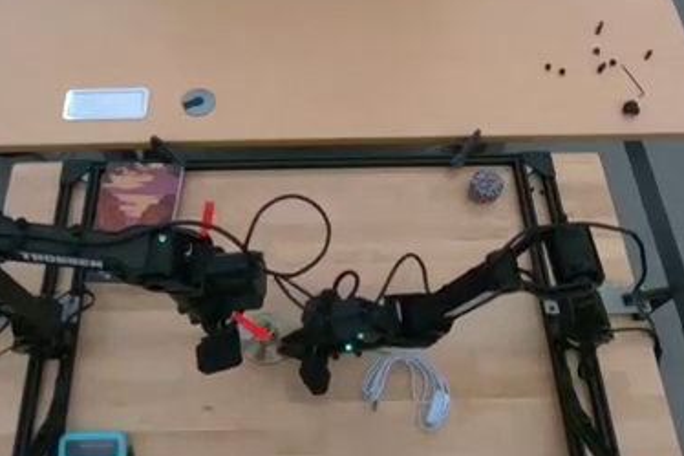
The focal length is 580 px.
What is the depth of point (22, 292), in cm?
84.3
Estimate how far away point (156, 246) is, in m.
0.678
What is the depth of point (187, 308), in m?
0.777
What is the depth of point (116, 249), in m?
0.671
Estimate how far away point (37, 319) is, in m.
0.885
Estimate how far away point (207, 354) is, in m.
0.797
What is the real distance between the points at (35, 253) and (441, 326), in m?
0.550
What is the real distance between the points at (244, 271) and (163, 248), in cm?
10.1
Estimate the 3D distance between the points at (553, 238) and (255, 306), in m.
0.399
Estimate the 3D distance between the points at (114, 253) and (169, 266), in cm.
6.4
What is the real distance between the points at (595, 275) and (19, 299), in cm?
77.0
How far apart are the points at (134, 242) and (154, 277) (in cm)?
4.7
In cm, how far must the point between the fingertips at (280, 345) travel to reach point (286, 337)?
1.6
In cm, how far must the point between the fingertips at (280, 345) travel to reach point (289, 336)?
2.3
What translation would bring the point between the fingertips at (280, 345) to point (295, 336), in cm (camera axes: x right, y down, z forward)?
2.5, -1.7, -0.5
